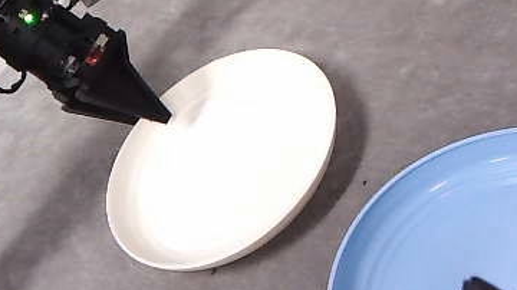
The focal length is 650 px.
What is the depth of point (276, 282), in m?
0.42
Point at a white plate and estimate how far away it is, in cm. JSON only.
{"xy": [206, 185], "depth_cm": 49.3}
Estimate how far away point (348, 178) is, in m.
0.44
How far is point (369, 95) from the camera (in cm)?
47.8
